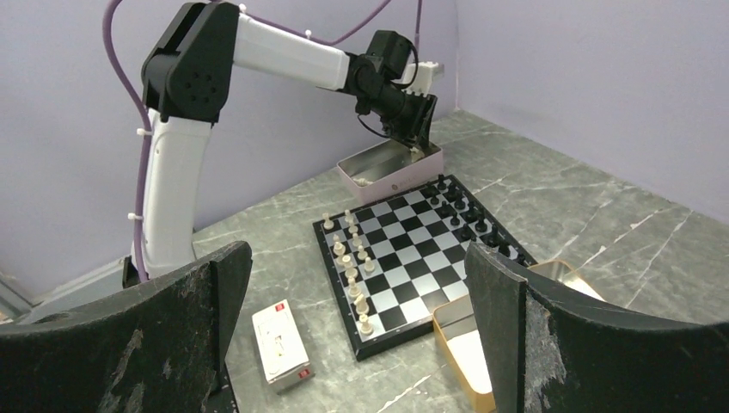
Prompt: What's the range from the camera to the point at (174, 288), in cm? Answer in JSON.
Response: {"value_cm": 9.4}

Prompt: What's the depth of the point at (304, 371) in this frame, in cm? Answer in JSON.
Response: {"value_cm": 45.9}

Prompt: Find the depth of the point at (209, 107). (in cm) Answer in JSON.
Response: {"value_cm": 40.0}

Prompt: Farther one, the point at (315, 254) or the point at (306, 156)? Answer in JSON.
Response: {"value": "point at (306, 156)"}

Prompt: i need the depth for the point at (27, 65)
(in cm) Answer in JSON.
Response: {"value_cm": 52.6}

